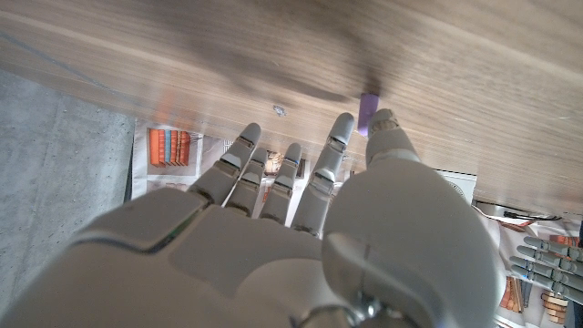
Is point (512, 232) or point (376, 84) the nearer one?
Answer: point (376, 84)
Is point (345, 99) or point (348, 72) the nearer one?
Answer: point (348, 72)
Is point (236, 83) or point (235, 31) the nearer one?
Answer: point (235, 31)
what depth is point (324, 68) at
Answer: 4.9 inches
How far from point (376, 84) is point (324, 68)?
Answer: 1.3 inches
